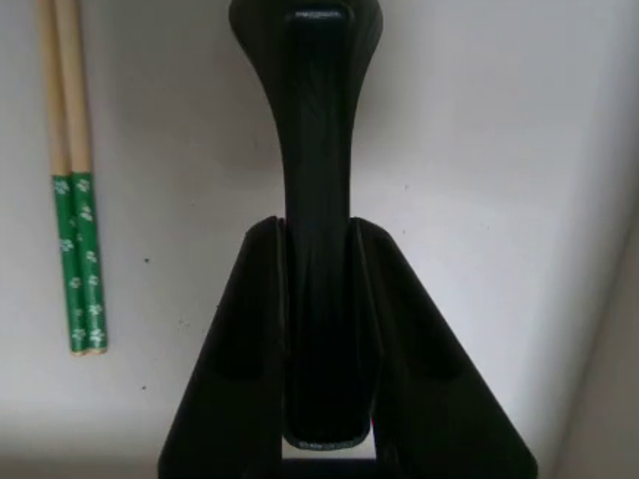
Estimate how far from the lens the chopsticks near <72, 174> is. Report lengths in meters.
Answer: Depth: 0.181 m.
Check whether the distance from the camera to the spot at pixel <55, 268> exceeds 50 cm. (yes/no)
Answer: no
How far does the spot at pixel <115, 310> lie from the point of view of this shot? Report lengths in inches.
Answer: Somewhere near 8.0 in.
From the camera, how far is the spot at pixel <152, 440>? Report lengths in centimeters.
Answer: The spot at pixel <152, 440> sits about 22.0 cm away.
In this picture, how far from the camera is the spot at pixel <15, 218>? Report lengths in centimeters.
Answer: That's 18.6 cm.
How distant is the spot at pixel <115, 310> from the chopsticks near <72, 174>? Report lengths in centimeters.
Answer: 6.1 cm
